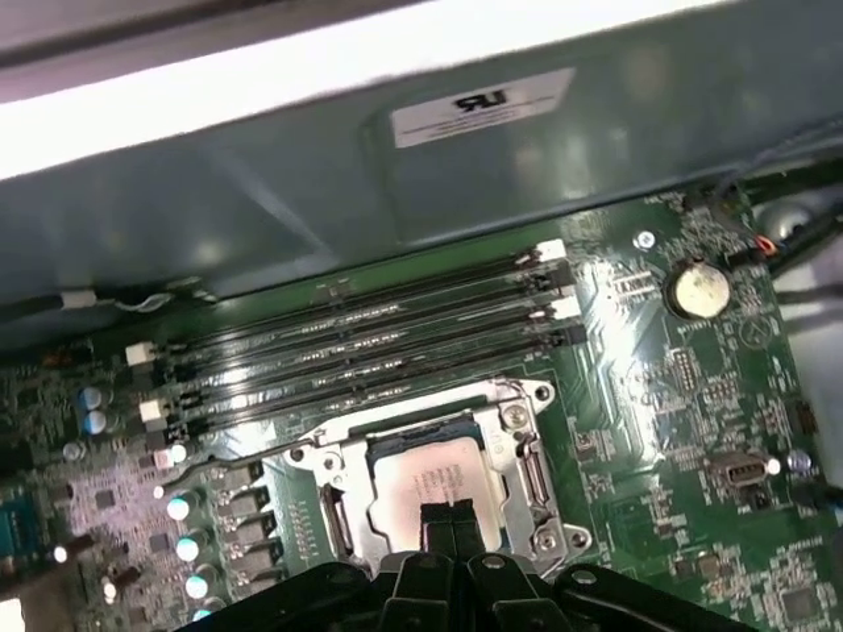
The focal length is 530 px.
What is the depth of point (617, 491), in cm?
19.4
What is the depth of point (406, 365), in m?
0.195
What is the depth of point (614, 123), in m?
0.111
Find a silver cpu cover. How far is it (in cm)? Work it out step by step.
Location: (382, 461)
Edge pixels: (325, 521), (547, 466)
Size in pixels = √((547 − 325)² + (521 − 466)²) = 229 px
Real size ≈ 8.3 cm
Depth = focal length × real size / size in pixels = 530 × 8.3 / 229 = 19.2 cm
